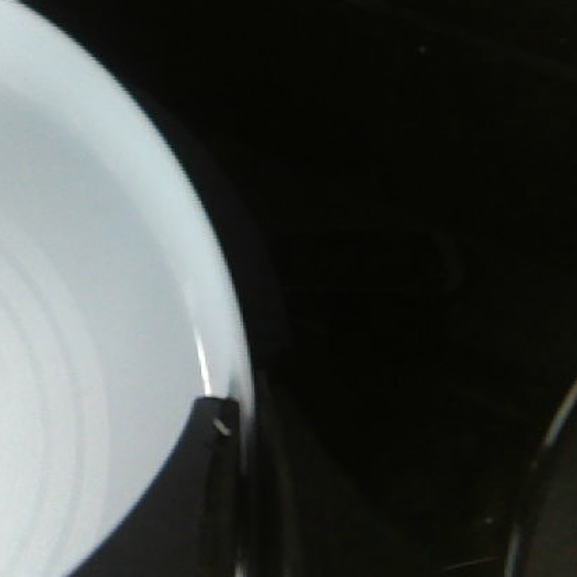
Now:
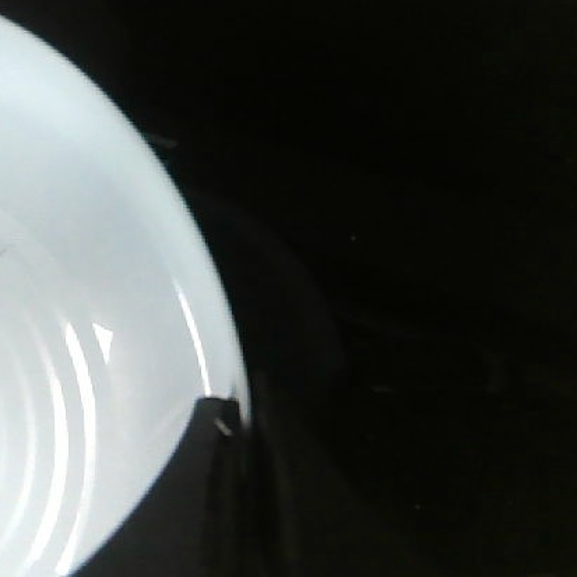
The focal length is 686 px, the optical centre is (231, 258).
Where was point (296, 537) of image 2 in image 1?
on the gripper
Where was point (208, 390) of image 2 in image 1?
moved
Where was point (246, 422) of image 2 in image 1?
on the gripper
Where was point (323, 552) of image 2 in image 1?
on the gripper
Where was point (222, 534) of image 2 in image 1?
on the gripper
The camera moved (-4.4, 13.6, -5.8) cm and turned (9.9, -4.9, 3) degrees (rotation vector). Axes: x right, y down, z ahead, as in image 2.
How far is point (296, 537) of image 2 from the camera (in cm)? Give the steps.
Same point in image 1: it moves with the camera, so can't triangulate
Estimated depth ≈ 7.3 cm
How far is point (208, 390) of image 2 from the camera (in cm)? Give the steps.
Same point in image 1: it moved, so can't triangulate
Estimated depth ≈ 12.4 cm
